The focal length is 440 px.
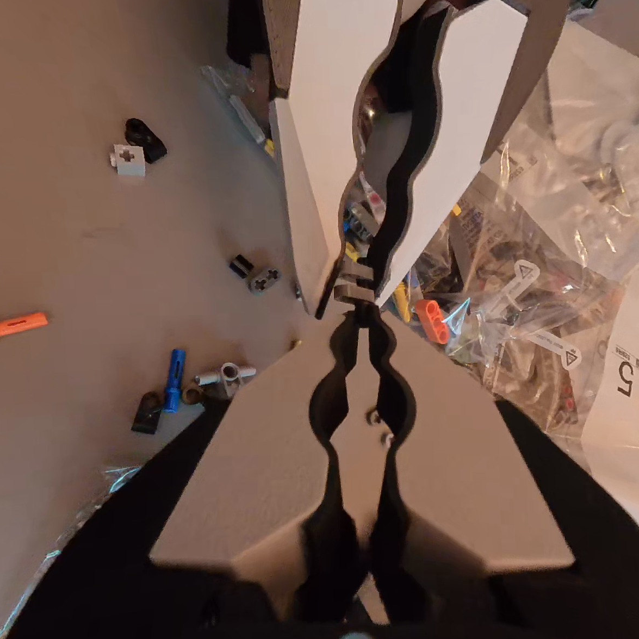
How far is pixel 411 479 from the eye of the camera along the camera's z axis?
0.073 metres

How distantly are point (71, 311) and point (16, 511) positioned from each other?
0.069 m

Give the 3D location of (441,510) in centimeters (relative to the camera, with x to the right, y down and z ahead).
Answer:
(2.0, 3.1, 6.7)

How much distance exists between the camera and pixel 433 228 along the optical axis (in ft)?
0.475

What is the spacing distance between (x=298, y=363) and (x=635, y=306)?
9.39 inches

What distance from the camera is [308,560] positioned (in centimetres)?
6.8

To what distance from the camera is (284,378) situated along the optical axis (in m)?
0.101

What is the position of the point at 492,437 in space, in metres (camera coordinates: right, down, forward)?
(0.034, 0.024, 0.080)

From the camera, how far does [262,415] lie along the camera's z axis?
9.1 centimetres

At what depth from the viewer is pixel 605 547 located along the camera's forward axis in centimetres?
5.9

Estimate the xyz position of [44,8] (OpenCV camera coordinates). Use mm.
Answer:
(-102, -116, 191)

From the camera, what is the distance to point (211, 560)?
0.062m

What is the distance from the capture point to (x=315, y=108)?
0.123 metres

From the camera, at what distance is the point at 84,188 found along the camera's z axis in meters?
0.181
